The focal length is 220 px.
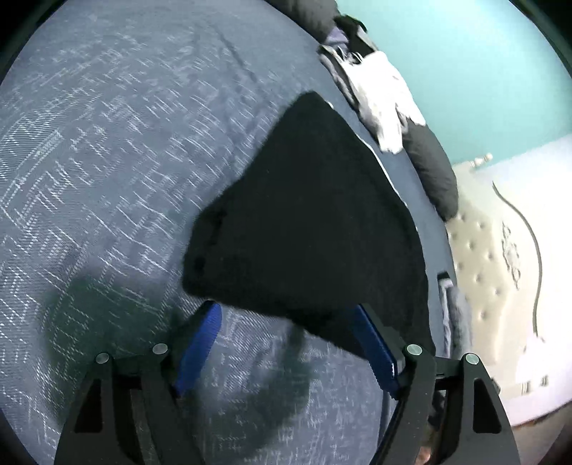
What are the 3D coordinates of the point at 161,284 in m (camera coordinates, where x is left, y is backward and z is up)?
(0.062, -0.095, -0.020)

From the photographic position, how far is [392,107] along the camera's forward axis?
557 mm

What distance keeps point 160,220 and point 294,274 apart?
3.56 inches

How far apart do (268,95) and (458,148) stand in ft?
4.998

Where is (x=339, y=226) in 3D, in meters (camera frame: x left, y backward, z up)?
(-0.049, -0.199, 0.016)

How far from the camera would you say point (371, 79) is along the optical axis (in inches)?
18.80

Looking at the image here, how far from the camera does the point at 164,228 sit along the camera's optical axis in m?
0.104

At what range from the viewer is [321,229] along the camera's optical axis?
0.180 meters

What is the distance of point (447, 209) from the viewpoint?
971mm

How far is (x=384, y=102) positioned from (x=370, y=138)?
0.173m

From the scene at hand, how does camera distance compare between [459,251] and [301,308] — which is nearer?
[301,308]

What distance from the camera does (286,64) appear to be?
0.264 meters

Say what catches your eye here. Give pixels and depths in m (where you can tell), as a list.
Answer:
- white garment (386, 104): 0.506 m
- black garment (307, 222): 0.171 m
- blue patterned bed (125, 161): 0.090 m
- teal wall (464, 72)

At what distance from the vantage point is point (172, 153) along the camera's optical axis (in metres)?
0.113

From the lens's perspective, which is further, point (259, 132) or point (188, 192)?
point (259, 132)

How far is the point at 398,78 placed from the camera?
573mm

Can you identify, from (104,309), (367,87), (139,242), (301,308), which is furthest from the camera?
(367,87)

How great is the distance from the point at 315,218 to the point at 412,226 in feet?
0.968
